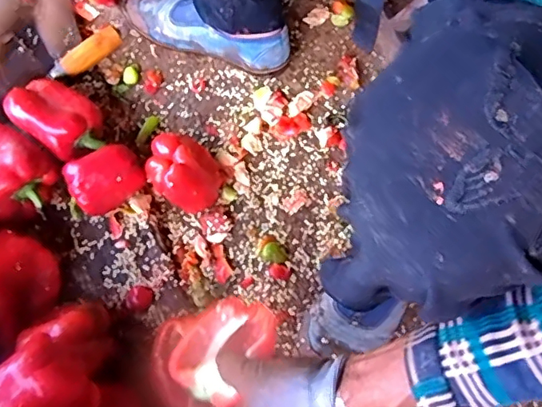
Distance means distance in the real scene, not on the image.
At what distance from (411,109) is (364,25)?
0.395 m

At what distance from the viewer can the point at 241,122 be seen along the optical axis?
0.703 m

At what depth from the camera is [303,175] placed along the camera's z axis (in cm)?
68.8

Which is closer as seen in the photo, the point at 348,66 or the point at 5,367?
the point at 5,367

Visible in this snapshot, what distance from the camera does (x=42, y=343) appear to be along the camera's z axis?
0.509 metres

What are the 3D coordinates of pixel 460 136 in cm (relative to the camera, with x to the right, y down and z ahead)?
(7.0, -2.5, 19.6)

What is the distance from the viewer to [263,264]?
2.174 ft

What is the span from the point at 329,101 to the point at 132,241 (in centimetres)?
31.0

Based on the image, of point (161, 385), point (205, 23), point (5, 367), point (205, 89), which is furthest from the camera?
point (205, 89)

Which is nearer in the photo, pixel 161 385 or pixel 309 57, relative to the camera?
pixel 161 385

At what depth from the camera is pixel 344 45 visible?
718mm

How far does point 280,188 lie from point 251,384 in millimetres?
296

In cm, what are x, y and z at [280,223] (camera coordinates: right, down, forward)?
(1.3, 2.3, 67.4)

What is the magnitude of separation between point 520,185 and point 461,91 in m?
0.040

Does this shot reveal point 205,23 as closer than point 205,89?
Yes

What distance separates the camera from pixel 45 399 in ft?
1.564

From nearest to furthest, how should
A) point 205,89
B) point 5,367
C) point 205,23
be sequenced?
point 5,367 < point 205,23 < point 205,89

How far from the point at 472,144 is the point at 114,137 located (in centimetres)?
56.6

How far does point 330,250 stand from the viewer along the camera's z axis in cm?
66.9

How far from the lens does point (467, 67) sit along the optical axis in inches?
7.86

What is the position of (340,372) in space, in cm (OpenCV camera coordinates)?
(5.4, 12.8, 42.3)

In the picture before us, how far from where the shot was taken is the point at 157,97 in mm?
713

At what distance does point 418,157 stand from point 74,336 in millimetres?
462
